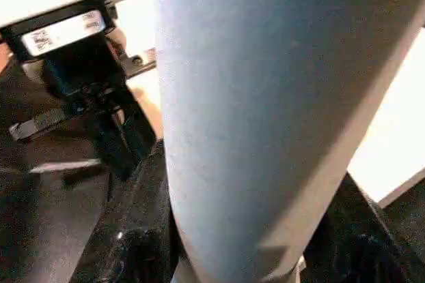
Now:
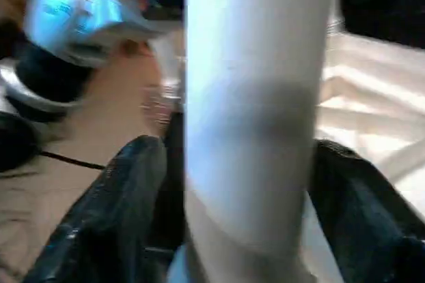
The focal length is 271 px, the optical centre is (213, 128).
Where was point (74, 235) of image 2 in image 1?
on the gripper
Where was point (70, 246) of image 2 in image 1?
on the gripper
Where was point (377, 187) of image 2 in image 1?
on the gripper
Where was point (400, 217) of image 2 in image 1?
on the gripper
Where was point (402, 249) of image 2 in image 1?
on the gripper
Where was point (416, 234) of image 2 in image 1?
on the gripper
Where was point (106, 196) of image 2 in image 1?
on the gripper
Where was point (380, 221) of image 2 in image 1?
on the gripper
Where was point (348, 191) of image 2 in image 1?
on the gripper
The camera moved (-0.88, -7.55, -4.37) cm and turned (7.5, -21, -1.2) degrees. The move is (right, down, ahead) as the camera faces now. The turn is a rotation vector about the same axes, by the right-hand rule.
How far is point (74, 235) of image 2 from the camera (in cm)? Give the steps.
In image 1: it moves with the camera, so can't triangulate
Depth ≈ 5.6 cm
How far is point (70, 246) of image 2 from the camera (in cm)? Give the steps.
In image 1: it moves with the camera, so can't triangulate
Depth ≈ 5.5 cm
